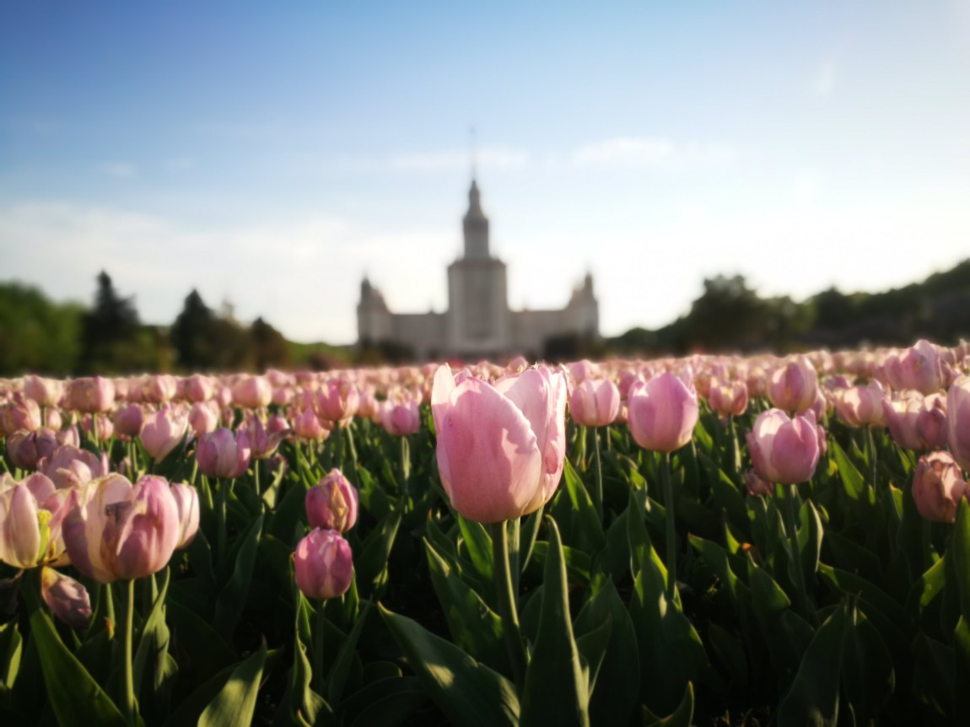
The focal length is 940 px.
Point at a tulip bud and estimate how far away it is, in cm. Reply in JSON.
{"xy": [661, 413], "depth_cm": 64.0}
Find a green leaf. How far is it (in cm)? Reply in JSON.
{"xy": [663, 638], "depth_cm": 58.1}
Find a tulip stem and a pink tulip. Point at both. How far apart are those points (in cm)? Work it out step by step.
Tulip stem: at (506, 603), depth ≈ 45.4 cm
Pink tulip: at (499, 442), depth ≈ 43.9 cm
Offset in the image plane ≈ 7.9 cm
Depth offset = 45.4 − 43.9 = 1.5 cm
Total distance = √(offset in the image plane² + depth offset²) = √(7.9² + 1.5²) = 8.0 cm
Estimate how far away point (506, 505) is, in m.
0.444
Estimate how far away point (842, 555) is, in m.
0.754
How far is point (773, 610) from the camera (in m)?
0.615
